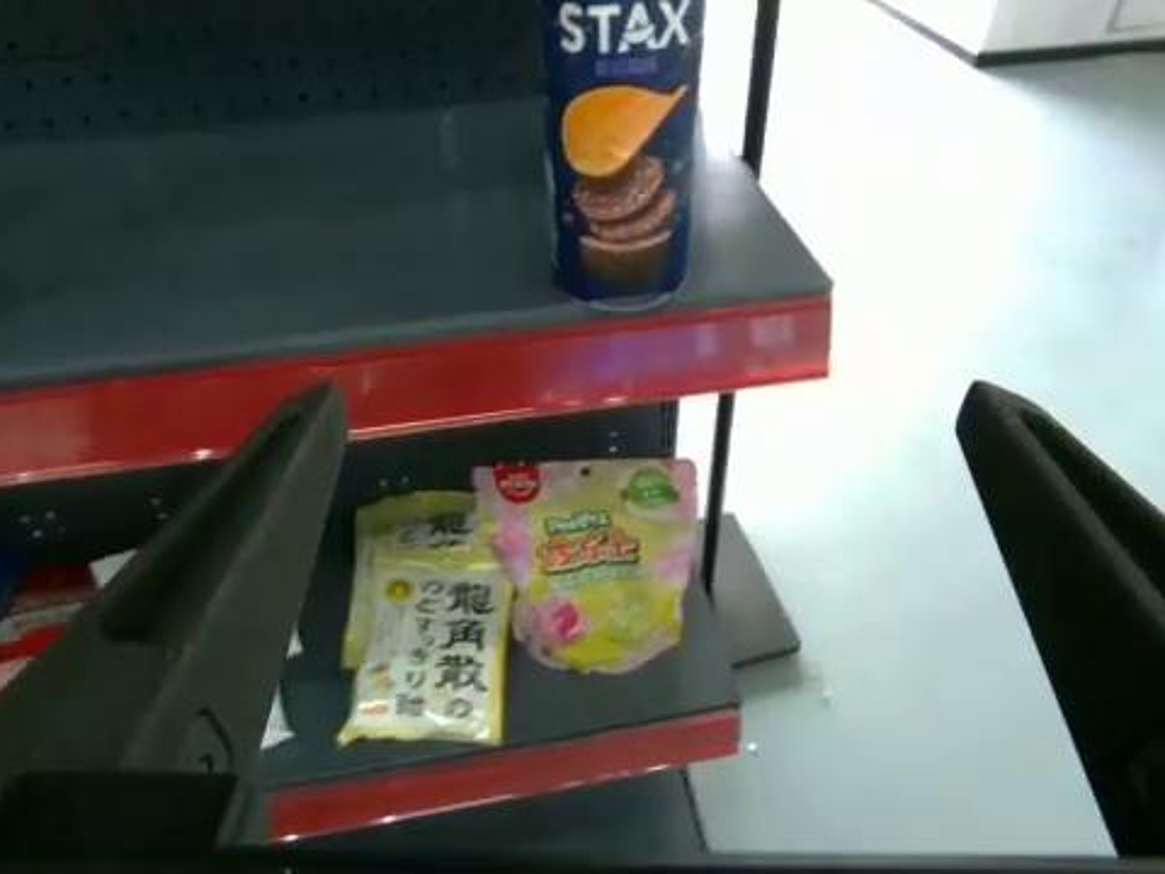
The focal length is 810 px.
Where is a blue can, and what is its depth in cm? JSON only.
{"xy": [620, 44], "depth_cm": 29.9}
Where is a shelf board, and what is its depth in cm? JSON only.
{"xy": [95, 287], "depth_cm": 40.9}
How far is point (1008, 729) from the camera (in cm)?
124.8
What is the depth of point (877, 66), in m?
3.171
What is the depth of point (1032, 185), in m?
2.536
